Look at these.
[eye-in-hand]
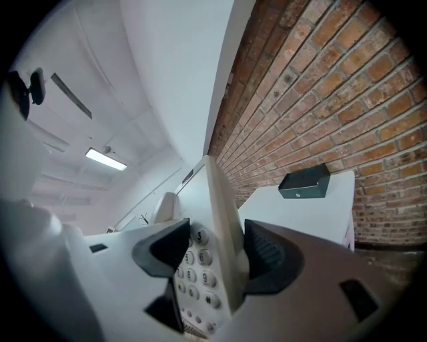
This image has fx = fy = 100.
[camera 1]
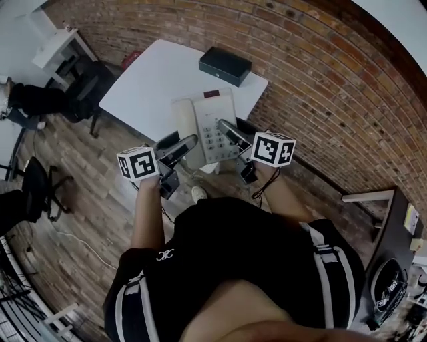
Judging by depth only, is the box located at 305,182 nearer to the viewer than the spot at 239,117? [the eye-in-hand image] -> yes
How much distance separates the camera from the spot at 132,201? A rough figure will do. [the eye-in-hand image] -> ~271 cm
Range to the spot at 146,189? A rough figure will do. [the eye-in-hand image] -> ~289 cm
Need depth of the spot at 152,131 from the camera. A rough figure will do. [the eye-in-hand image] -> ~237 cm
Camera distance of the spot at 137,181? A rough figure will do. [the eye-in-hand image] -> ~287 cm
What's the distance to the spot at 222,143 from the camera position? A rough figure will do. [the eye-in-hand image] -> ~98 cm
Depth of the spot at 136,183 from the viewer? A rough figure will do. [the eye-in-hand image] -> ~285 cm
